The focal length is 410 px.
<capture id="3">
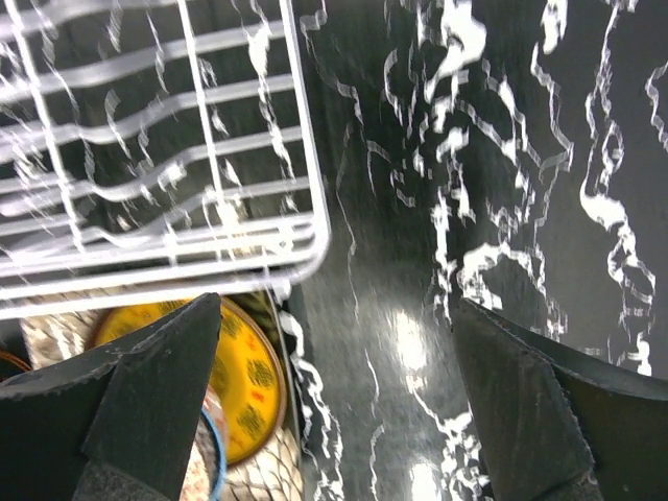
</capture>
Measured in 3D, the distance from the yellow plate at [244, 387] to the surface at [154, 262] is 113 mm.
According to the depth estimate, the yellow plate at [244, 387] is 295 mm from the camera.
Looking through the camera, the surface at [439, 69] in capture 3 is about 250 mm away.
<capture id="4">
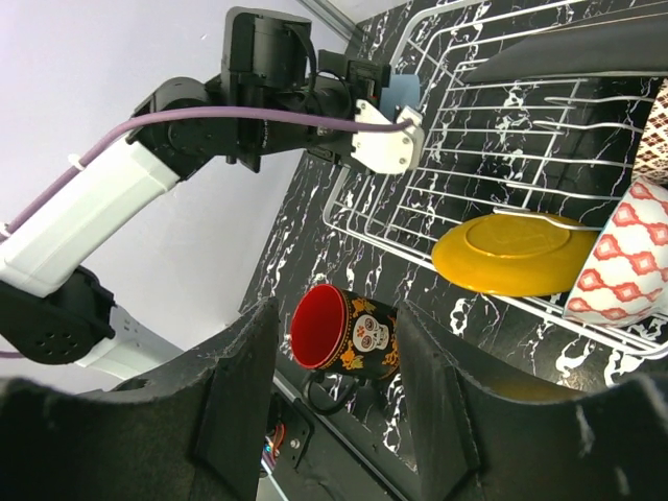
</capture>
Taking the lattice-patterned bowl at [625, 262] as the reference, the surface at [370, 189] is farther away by 432 mm.
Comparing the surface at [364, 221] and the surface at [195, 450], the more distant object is the surface at [364, 221].
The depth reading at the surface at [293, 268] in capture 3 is 287 mm.
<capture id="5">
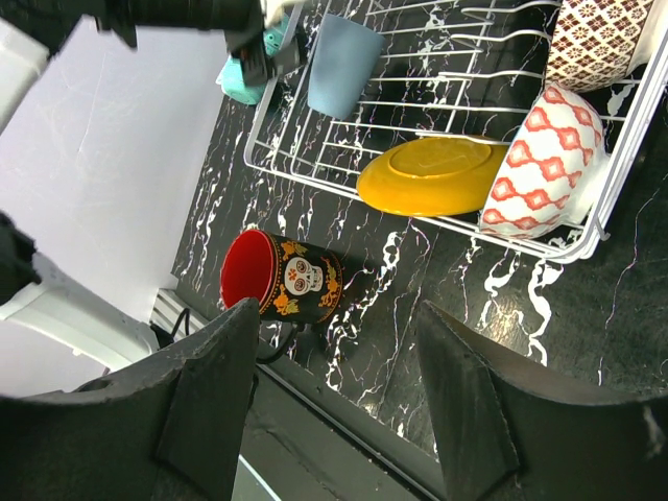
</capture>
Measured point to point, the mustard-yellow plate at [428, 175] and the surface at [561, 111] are 103 mm apart.
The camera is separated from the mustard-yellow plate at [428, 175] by 324 mm.
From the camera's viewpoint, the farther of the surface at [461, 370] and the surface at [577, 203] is the surface at [577, 203].
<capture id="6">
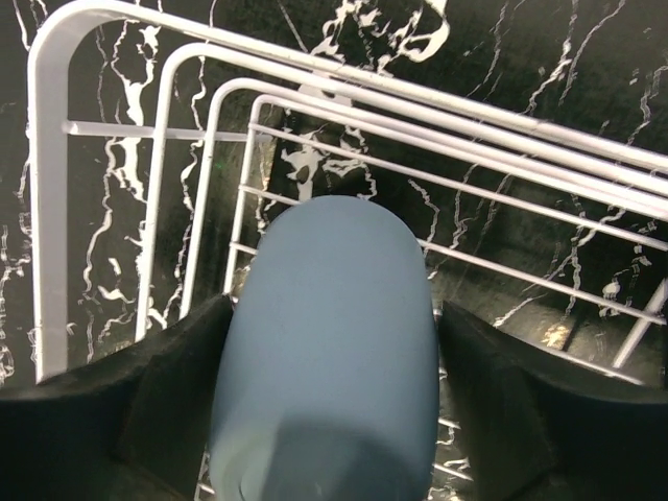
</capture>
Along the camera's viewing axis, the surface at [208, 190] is 223 mm out.
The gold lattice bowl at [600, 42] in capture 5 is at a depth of 256 mm.
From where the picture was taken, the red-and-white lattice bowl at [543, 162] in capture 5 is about 247 mm away.
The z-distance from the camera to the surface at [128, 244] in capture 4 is 782 mm.
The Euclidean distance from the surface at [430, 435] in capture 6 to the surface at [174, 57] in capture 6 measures 203 mm.
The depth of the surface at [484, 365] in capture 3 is 115 mm.
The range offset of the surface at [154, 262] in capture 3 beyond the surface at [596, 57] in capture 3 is 60 mm.
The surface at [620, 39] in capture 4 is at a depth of 296 mm.
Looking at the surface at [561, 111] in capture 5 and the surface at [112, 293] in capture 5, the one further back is the surface at [112, 293] in capture 5.
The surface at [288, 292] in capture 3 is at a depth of 291 mm.
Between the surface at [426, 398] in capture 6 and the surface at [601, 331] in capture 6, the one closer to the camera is the surface at [426, 398] in capture 6.
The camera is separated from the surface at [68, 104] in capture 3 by 283 mm.
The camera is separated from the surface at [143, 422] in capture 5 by 62 mm.
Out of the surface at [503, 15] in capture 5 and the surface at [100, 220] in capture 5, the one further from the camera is the surface at [100, 220] in capture 5.
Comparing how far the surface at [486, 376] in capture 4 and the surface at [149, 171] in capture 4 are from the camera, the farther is the surface at [149, 171] in capture 4.
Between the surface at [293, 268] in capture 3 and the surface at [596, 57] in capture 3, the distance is 228 mm.
